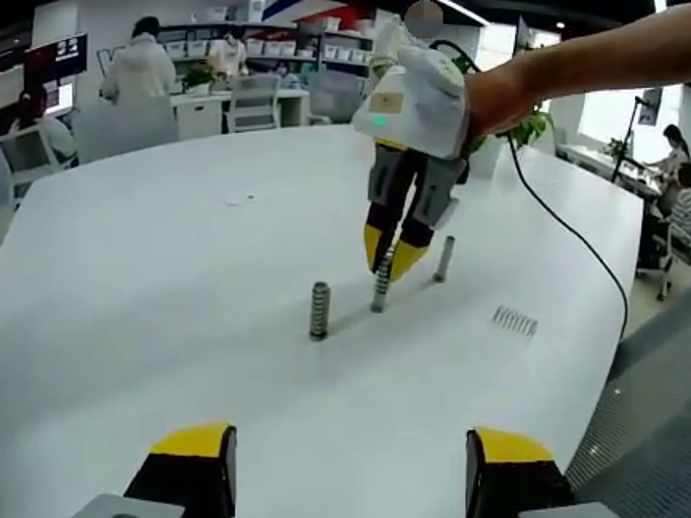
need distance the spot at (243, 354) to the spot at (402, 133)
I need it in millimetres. approximately 221 millimetres
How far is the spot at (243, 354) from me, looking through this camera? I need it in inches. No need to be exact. approximately 11 inches
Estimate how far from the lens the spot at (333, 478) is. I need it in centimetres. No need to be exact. approximately 19 centimetres
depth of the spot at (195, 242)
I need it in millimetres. approximately 438 millimetres
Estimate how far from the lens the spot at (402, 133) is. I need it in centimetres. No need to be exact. approximately 21 centimetres
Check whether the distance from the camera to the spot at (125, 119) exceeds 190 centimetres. no
